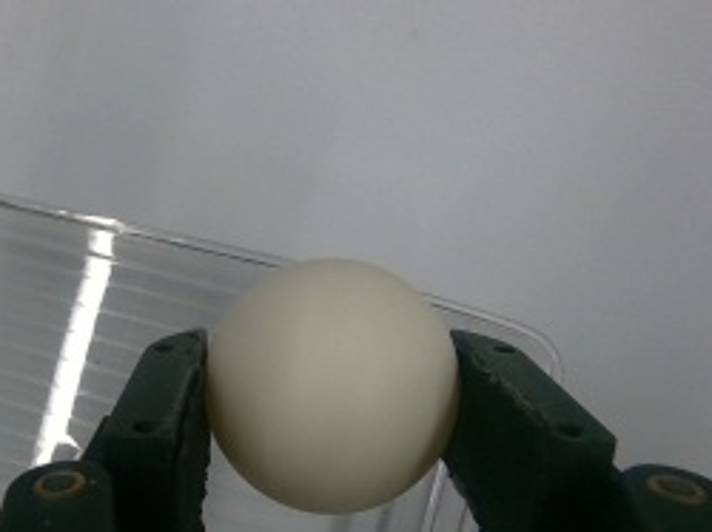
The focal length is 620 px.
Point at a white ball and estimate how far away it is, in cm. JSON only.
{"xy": [328, 359], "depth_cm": 7.7}
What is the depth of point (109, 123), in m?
0.23
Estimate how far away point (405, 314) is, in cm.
8.2
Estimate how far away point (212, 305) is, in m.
0.23
